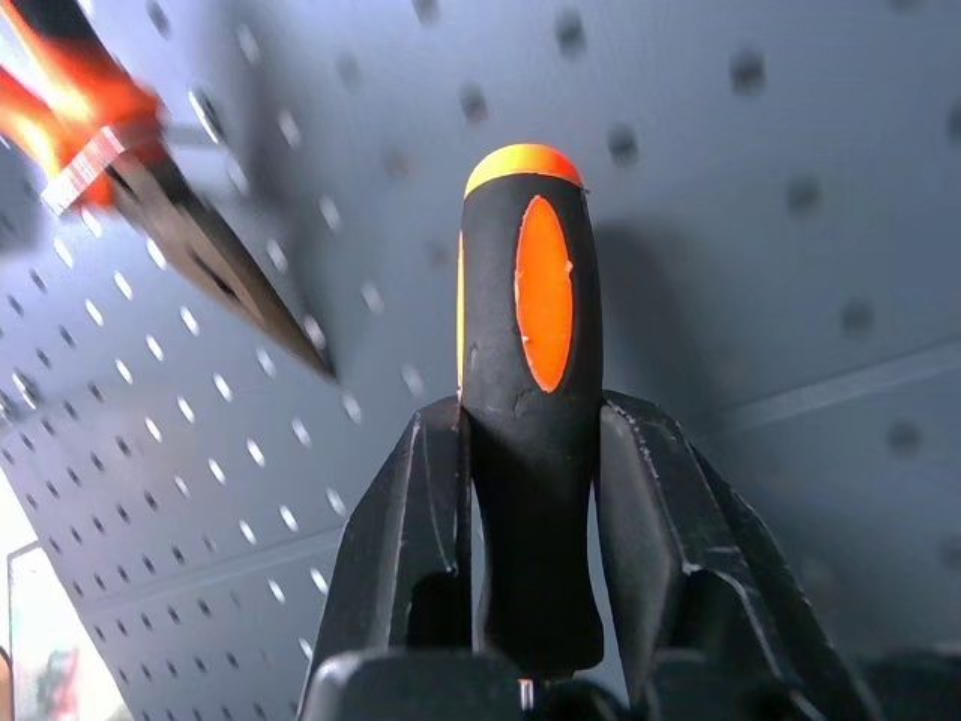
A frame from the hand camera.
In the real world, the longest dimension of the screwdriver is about 8.0 cm.
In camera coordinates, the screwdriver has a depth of 8.7 cm.
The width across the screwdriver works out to 2.1 cm.
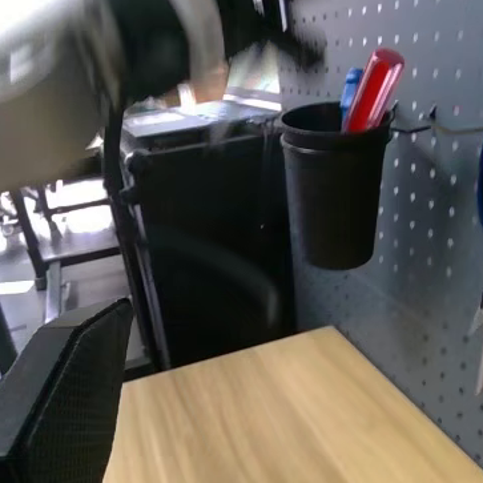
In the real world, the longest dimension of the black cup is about 12.7 cm.
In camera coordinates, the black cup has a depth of 37.5 cm.
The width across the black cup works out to 7.0 cm.
